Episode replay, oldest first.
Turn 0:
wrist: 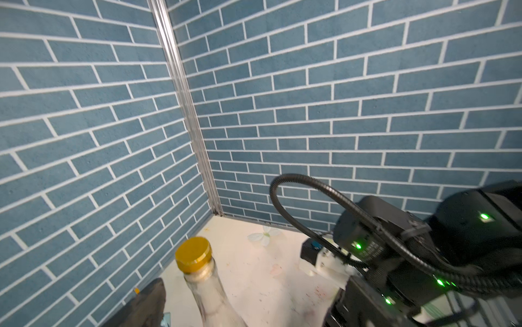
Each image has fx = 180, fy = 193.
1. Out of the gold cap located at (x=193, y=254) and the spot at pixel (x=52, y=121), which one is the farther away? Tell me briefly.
The spot at pixel (x=52, y=121), it's more distant.
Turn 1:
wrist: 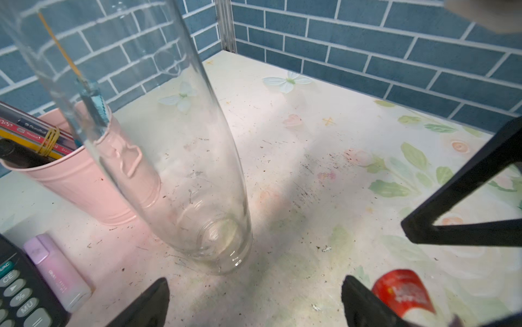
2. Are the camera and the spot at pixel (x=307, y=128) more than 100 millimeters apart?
Yes.
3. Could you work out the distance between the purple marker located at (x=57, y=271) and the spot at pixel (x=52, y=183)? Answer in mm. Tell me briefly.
Somewhere around 113 millimeters.
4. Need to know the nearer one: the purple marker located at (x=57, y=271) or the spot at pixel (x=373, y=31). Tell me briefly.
The purple marker located at (x=57, y=271) is nearer.
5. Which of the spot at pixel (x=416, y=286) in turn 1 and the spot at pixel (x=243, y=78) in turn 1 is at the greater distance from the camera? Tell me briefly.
That would be the spot at pixel (x=243, y=78) in turn 1.
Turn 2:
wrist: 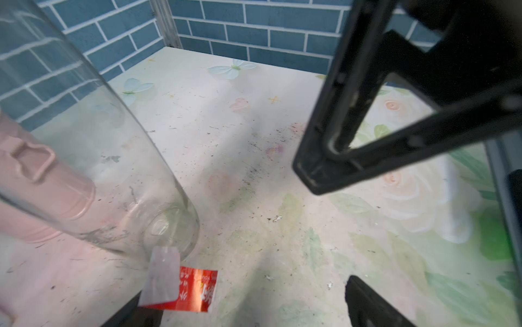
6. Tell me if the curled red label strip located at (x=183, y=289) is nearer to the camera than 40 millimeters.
No.
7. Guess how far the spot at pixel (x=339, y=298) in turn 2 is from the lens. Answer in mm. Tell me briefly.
It's roughly 168 millimeters from the lens.
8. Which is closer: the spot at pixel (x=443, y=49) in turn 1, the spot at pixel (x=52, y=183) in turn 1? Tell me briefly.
Closer: the spot at pixel (x=52, y=183) in turn 1
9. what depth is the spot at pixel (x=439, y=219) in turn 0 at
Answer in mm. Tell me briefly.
It's 207 millimeters away.
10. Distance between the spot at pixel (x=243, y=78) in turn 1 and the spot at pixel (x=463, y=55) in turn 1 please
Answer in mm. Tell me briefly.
About 410 millimeters.
